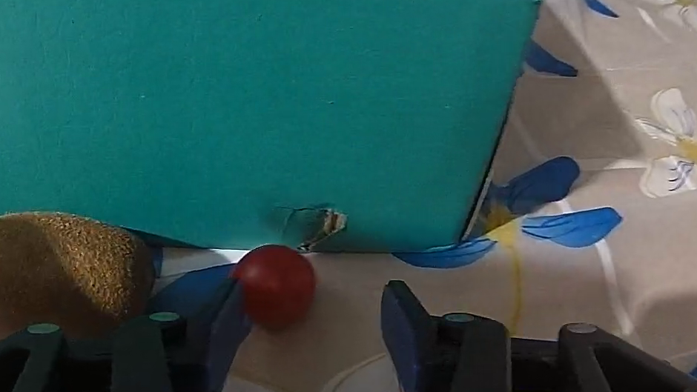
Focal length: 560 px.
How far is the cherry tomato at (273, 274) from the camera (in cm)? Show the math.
Physical size ≈ 2.6 cm
Endpoints: (263, 246), (293, 325)
Size in pixels = √((293 − 263)² + (325 − 246)²) = 85 px
Depth = focal length × physical size / size in pixels = 560 × 2.6 / 85 = 17.1 cm
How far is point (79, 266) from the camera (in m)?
0.147
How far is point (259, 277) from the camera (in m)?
0.163
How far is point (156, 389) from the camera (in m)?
0.070
